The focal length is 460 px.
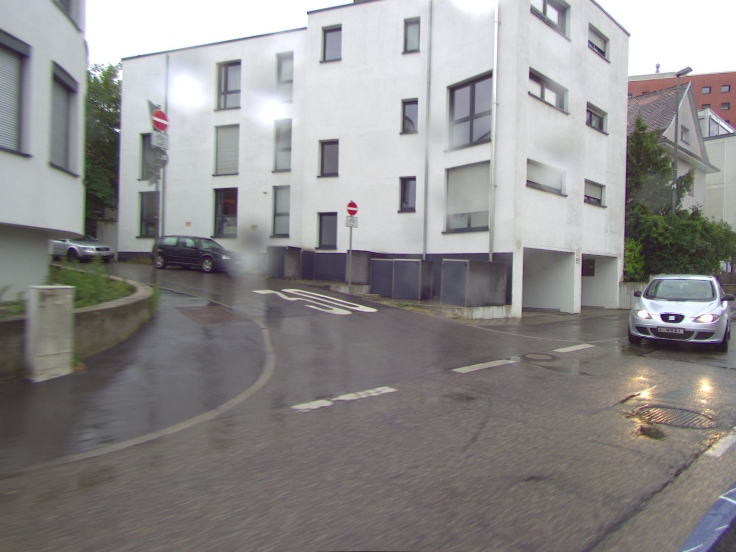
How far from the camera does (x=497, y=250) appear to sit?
47.2ft

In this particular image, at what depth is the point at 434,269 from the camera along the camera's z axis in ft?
53.4

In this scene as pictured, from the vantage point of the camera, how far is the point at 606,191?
59.9ft

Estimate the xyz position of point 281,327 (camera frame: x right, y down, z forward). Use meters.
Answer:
(-1.67, 0.96, 8.88)

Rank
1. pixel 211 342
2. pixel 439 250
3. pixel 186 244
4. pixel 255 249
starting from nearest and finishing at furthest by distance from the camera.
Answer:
pixel 211 342 → pixel 439 250 → pixel 186 244 → pixel 255 249

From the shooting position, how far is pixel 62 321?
18.4ft

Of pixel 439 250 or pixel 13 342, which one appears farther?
pixel 439 250

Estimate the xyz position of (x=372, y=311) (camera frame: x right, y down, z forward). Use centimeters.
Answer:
(13, 85, 1127)

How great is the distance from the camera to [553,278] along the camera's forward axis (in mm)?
17260

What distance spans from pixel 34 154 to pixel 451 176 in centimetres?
1208

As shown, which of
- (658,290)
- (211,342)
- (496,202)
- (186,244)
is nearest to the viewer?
(211,342)

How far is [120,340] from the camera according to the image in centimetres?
676

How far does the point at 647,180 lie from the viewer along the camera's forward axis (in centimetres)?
2122

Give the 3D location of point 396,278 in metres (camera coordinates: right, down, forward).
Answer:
(0.92, 0.10, 14.77)

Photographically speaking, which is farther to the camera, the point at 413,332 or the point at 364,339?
the point at 413,332

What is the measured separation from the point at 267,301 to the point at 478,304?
18.8ft

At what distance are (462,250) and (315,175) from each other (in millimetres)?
6774

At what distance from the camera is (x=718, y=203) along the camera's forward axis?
1342 inches

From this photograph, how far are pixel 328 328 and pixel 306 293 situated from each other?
15.2 ft

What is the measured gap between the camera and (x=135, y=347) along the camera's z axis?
678 centimetres

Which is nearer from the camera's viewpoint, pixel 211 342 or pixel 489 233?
pixel 211 342

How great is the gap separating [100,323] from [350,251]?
370 inches

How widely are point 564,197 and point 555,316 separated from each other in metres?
4.18
